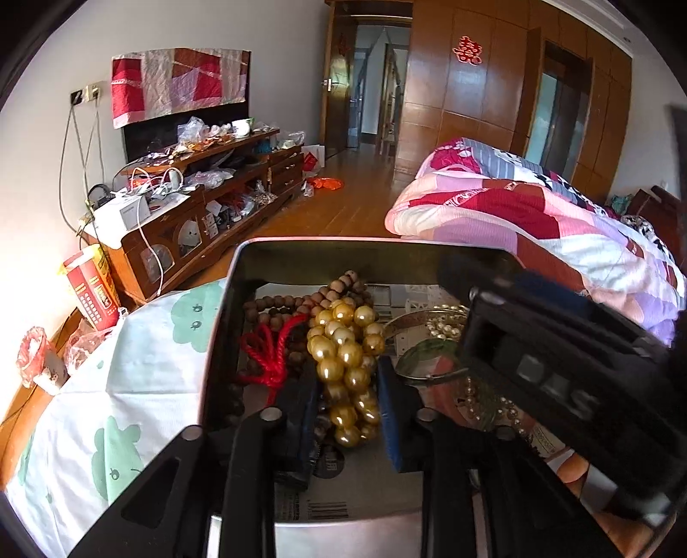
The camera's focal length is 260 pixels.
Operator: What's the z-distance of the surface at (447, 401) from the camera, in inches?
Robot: 5.3
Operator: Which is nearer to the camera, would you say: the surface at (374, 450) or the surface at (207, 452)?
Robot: surface at (207, 452)
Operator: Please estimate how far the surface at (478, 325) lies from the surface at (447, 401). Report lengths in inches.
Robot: 3.4
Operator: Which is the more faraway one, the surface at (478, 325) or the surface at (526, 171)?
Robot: surface at (526, 171)
